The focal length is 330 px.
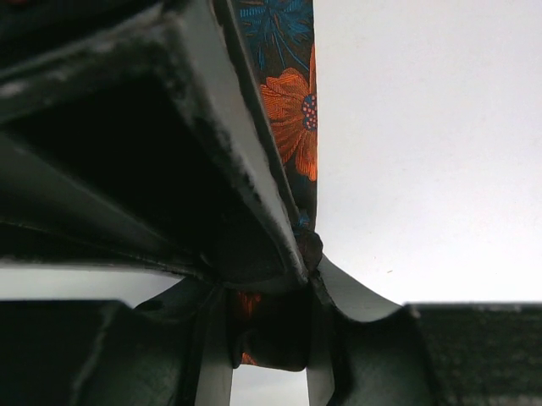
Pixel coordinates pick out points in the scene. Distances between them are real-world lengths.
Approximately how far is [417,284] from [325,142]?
0.088 m

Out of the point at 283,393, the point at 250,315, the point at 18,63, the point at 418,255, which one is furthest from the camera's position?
the point at 283,393

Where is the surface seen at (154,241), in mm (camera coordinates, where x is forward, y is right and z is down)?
(74, -27, 8)

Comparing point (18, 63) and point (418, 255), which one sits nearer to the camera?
point (18, 63)

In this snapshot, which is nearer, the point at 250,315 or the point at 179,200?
the point at 179,200

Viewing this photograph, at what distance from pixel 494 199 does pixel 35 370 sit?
0.174 meters

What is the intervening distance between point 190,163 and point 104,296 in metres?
0.134

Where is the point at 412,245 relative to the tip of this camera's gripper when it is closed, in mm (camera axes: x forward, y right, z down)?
(7, 67, 1)

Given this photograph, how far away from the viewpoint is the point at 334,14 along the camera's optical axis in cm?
12.2

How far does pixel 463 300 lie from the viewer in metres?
0.169

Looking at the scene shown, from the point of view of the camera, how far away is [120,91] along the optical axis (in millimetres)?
38

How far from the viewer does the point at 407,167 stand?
0.143 metres

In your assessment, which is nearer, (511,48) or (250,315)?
(250,315)

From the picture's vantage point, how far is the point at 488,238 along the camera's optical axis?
15.8 cm

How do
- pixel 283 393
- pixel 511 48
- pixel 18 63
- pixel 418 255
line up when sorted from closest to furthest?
pixel 18 63, pixel 511 48, pixel 418 255, pixel 283 393

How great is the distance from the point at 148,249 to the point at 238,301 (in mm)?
43

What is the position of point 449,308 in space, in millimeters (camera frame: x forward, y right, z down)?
(33, 17, 10)

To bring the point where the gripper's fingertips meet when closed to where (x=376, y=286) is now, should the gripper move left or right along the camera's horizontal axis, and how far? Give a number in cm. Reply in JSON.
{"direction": "right", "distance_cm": 5.2}

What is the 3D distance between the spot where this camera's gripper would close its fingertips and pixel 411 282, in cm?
7.4

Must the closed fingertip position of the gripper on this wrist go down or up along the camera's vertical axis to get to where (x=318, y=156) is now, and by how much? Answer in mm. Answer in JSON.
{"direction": "up", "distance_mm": 39}

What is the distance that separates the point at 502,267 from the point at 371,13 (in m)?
0.137

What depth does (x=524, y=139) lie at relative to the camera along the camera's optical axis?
0.466ft

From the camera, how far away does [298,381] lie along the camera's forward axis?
18.1cm

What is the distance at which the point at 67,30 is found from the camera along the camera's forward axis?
3.4 centimetres

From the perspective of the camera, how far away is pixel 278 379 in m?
0.180

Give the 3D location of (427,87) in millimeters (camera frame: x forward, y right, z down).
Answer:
(133, 62, -48)

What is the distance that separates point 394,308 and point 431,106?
0.327 ft
